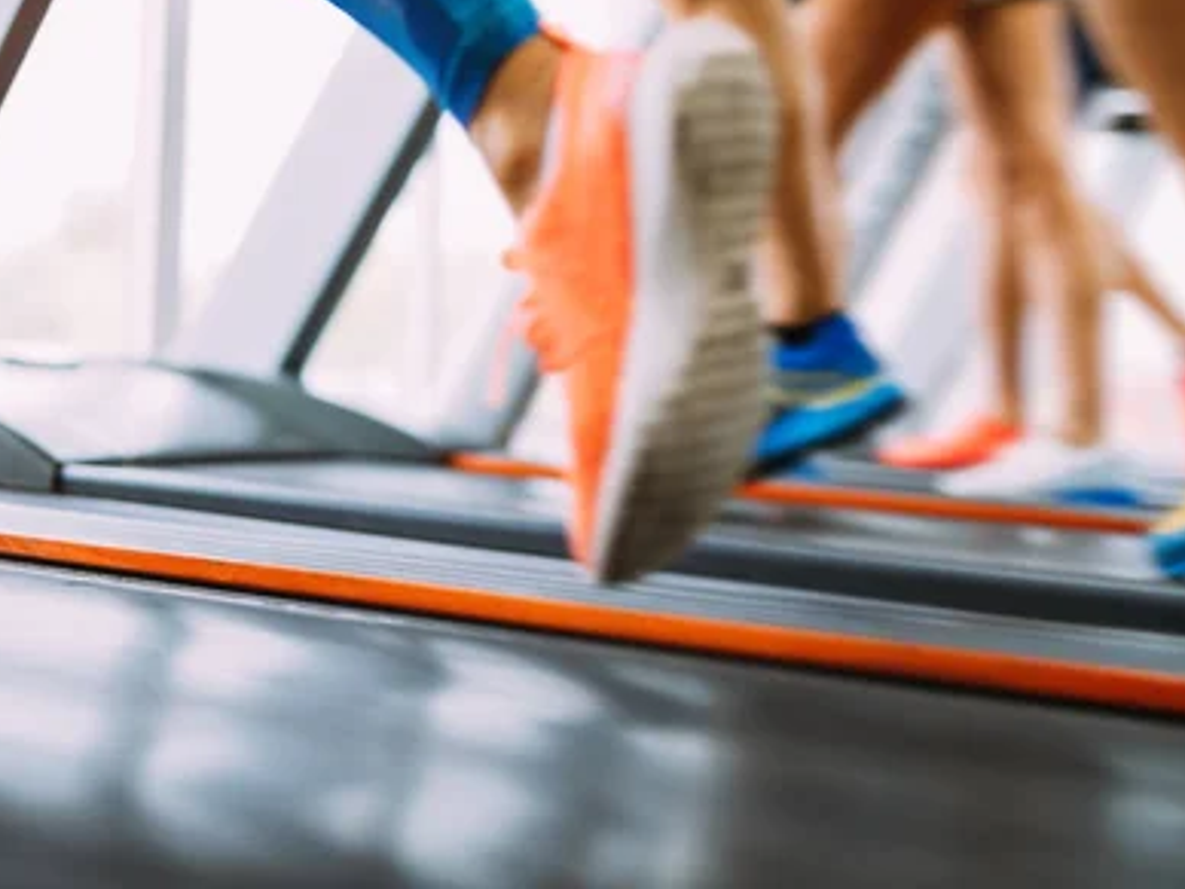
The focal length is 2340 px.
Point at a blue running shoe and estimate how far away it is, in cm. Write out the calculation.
Position in the image: (826, 395)
Edges: (758, 471), (868, 346)
Apparent span = √((868 − 758)² + (471 − 346)²) = 167 px
Actual span ≈ 11.4 cm
Distance from the camera = focal length × actual span / apparent span = 2340 × 11.4 / 167 = 159.7 cm
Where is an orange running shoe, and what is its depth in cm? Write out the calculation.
Position in the image: (685, 267)
Edges: (636, 572), (673, 29)
Apparent span = √((673 − 636)² + (572 − 29)²) = 544 px
Actual span ≈ 24.2 cm
Distance from the camera = focal length × actual span / apparent span = 2340 × 24.2 / 544 = 104.1 cm
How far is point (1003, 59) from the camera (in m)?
2.386
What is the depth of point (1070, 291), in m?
2.389
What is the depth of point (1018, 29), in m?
2.379
